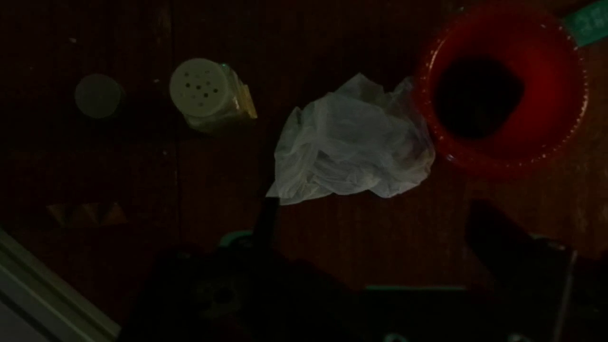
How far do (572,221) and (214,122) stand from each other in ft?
1.179

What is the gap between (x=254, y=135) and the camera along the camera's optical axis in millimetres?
345

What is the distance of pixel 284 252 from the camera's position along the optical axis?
1.150 ft

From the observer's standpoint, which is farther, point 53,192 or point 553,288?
point 53,192

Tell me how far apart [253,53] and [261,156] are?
0.102 m

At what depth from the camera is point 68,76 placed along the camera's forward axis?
0.341m

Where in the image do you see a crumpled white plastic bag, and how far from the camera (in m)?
(352,147), 0.336 m

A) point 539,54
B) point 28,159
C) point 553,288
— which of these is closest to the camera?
point 553,288

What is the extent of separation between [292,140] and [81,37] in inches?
9.01

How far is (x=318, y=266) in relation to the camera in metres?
0.351

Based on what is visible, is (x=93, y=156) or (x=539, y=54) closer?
(x=539, y=54)

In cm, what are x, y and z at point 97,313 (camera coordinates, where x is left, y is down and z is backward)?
(20.4, 13.8, -34.1)

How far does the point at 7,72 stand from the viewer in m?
0.340

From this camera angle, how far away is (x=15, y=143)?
342mm

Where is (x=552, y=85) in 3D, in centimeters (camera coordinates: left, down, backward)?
(-22.4, -7.8, -31.6)

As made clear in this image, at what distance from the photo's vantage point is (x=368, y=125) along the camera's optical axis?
0.336m

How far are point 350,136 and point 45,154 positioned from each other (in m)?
0.300

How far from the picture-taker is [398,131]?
33.5cm
